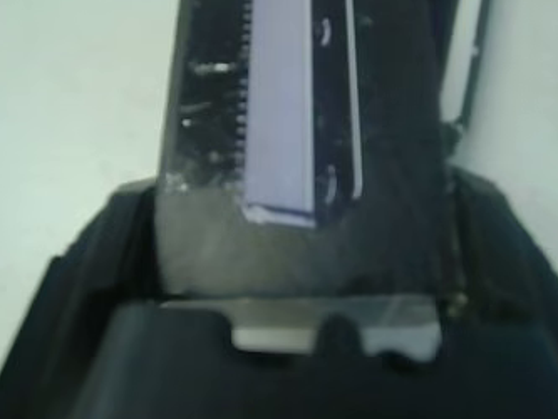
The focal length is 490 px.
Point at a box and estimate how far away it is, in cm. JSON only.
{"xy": [304, 181], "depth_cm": 9.1}
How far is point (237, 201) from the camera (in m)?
0.091
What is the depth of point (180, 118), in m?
0.098
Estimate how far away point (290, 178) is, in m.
0.091
